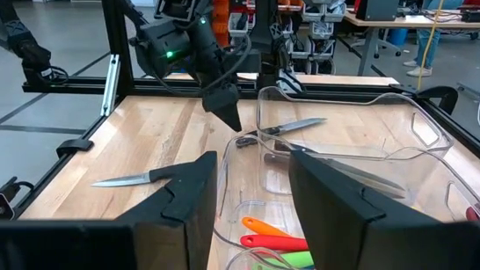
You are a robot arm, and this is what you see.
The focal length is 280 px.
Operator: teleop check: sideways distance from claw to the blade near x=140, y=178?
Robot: Left: 14.9 centimetres
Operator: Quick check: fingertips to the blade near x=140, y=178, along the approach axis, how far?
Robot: 29.1 centimetres
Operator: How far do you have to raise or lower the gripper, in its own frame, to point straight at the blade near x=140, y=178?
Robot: Down: 20.6 centimetres
